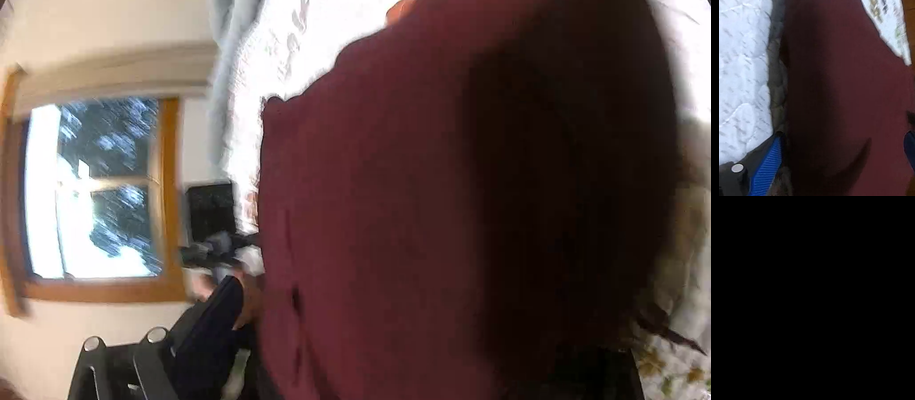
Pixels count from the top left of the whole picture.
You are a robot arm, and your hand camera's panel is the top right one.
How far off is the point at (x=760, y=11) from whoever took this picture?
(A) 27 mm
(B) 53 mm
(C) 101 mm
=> C
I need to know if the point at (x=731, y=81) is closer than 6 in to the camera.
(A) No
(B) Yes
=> B
